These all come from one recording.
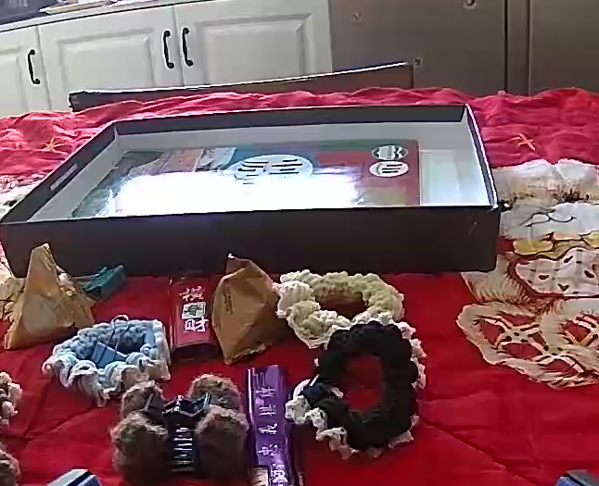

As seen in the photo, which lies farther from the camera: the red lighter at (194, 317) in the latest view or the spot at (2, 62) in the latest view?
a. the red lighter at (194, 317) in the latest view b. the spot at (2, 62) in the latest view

b.

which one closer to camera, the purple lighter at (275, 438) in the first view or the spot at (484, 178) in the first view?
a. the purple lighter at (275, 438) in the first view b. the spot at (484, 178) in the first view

a.

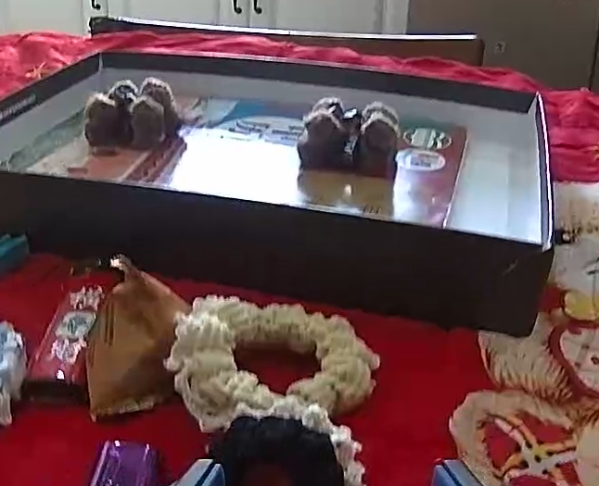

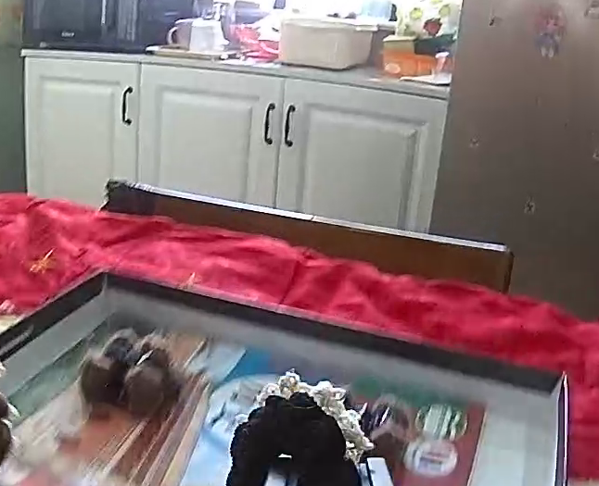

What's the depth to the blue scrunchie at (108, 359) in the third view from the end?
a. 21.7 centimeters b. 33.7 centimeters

b.

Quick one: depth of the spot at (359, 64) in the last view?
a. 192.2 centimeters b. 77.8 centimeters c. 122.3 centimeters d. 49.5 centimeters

a.

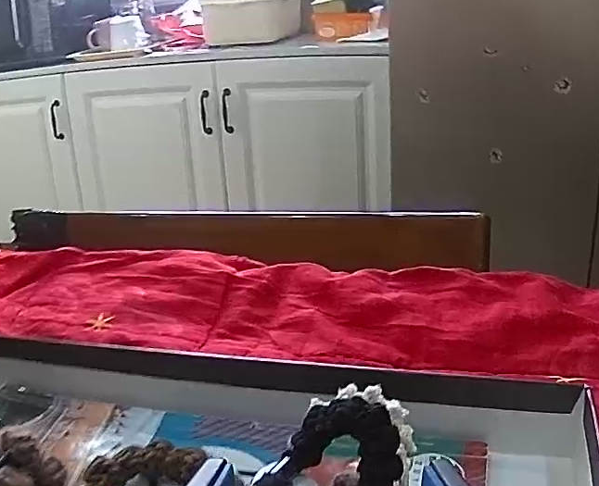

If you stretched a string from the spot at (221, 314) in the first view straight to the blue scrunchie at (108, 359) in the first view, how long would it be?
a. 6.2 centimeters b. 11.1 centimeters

a.

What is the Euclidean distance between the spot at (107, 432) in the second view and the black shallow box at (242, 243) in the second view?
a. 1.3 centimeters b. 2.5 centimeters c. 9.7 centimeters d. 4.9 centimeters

c.

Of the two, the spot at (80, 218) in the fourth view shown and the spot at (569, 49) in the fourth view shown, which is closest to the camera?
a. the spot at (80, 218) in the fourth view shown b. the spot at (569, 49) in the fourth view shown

a.

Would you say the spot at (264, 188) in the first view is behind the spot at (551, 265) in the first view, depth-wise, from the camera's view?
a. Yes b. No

a.

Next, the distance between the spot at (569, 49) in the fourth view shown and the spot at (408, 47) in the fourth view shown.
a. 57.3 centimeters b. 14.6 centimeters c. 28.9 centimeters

c.

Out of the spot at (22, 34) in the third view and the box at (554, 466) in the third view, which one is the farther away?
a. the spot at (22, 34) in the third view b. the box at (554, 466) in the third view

a.

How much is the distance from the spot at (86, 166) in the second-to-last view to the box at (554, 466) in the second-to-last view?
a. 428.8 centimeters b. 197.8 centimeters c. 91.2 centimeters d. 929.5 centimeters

b.

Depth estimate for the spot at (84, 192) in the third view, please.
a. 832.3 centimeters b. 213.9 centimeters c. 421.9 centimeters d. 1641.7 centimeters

b.

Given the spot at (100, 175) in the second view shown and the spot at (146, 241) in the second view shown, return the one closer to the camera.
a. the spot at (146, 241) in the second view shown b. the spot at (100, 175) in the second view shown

a.

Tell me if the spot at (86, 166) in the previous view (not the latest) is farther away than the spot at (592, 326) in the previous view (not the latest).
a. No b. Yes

b.

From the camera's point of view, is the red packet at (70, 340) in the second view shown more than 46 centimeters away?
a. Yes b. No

b.

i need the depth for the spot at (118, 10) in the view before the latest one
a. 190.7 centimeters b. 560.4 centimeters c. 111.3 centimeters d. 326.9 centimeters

a.

